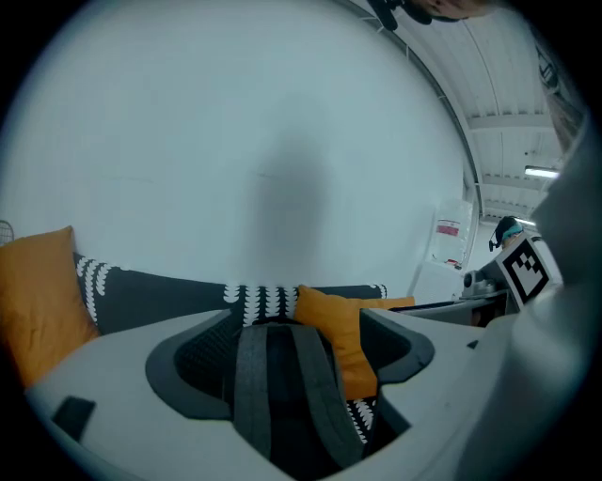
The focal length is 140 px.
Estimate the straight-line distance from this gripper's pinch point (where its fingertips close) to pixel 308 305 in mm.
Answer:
346

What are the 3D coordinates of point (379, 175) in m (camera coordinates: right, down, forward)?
(0.356, -0.303, 0.573)

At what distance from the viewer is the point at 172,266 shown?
1.129ft

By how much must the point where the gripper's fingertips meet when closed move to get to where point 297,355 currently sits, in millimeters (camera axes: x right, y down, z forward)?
(-18, 207, 159)

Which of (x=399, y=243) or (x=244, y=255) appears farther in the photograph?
(x=399, y=243)

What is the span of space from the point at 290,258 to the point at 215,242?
0.247 m

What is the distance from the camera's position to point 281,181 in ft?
1.396

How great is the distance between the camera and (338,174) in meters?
0.494

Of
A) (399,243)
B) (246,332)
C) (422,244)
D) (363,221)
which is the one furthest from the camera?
(422,244)

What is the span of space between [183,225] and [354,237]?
614mm

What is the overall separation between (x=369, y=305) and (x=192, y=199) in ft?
2.163

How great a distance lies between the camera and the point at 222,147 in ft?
1.101

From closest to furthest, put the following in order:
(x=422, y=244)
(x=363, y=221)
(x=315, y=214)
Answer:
(x=315, y=214) → (x=363, y=221) → (x=422, y=244)

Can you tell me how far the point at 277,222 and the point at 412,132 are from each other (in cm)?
100.3

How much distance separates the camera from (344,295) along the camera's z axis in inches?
22.36

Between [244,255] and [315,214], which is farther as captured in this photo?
[315,214]

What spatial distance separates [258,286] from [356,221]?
462 millimetres

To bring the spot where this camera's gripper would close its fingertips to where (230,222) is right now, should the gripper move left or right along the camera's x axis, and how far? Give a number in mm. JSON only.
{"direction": "left", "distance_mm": 219}

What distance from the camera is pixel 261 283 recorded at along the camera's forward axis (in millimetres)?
467

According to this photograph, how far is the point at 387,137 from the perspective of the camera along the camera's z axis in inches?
21.71

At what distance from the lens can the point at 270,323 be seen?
0.368 m

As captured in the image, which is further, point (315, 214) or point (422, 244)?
point (422, 244)

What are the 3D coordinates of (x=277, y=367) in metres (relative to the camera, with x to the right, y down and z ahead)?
(-0.053, 0.272, 0.240)

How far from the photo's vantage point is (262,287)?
0.465 m

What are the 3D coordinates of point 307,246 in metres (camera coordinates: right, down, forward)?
(0.018, 0.021, 0.508)

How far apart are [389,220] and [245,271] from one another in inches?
27.57

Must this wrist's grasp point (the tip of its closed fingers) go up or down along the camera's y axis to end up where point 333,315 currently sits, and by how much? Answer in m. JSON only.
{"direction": "down", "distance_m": 0.173}
